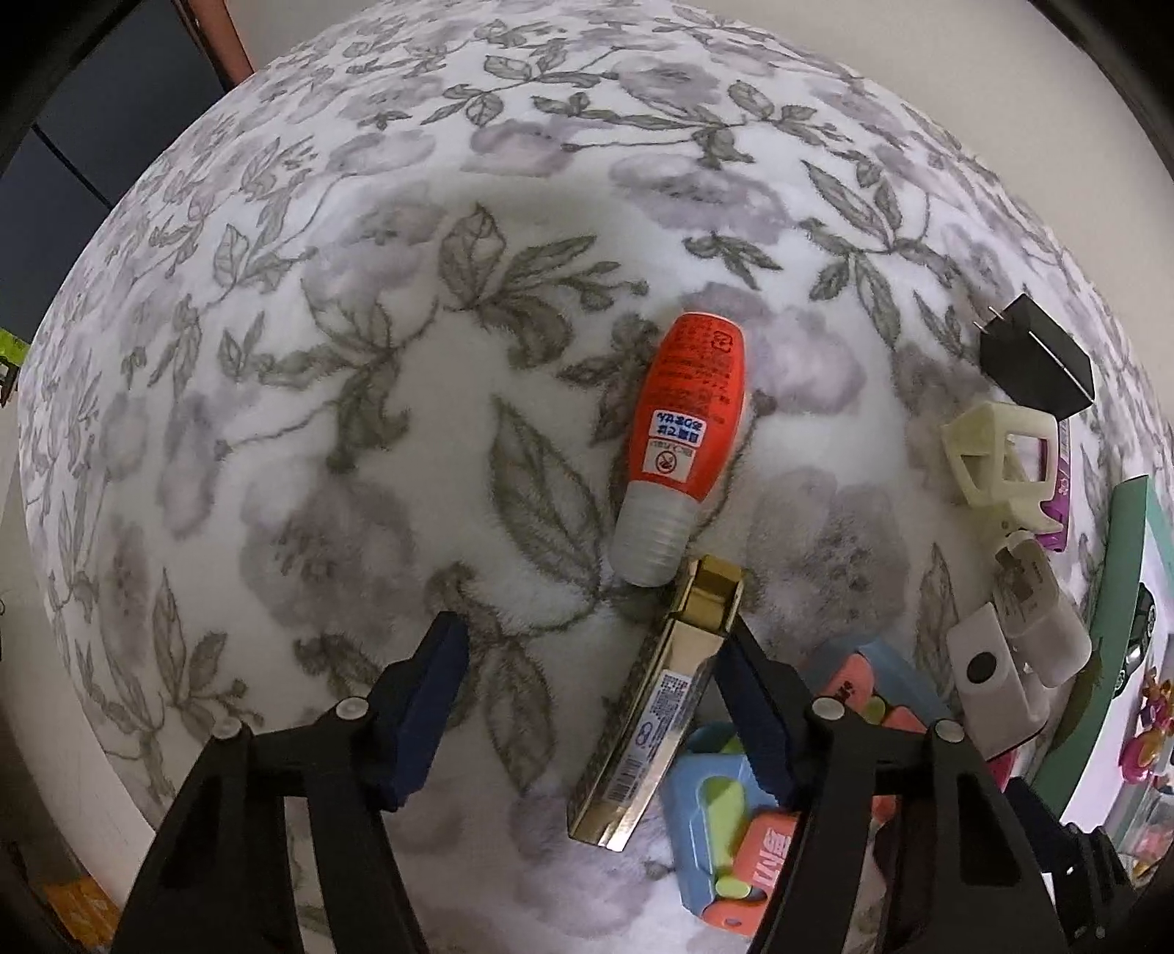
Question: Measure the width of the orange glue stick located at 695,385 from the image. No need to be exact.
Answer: roughly 1 inch

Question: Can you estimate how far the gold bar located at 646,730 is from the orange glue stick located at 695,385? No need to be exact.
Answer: It comes to 3 inches.

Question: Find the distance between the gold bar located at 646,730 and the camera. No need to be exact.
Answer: Close to 4 inches.

